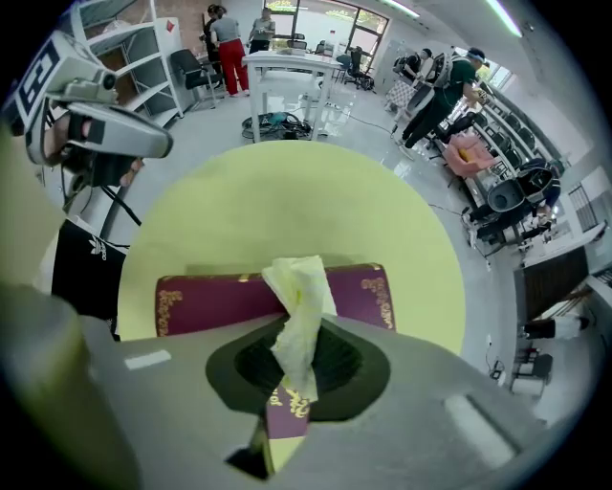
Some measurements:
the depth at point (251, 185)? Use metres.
Approx. 0.198 m
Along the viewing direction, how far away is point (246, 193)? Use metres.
Approx. 0.192 m
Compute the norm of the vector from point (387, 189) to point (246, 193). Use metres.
Approx. 0.239 m
